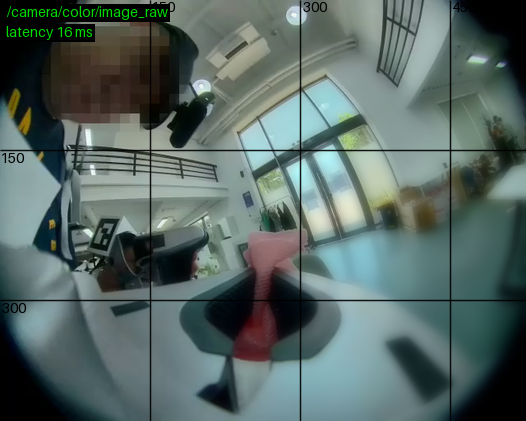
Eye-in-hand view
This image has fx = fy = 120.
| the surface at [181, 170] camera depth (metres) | 3.21 |
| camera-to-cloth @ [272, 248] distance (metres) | 0.11 |
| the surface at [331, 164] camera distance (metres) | 2.91 |
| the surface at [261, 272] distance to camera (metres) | 0.10 |
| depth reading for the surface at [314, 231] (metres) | 3.16 |
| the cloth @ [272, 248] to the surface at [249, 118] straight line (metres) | 4.72 |
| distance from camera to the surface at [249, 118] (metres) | 3.68 |
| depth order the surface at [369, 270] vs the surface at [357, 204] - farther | surface at [357, 204] |
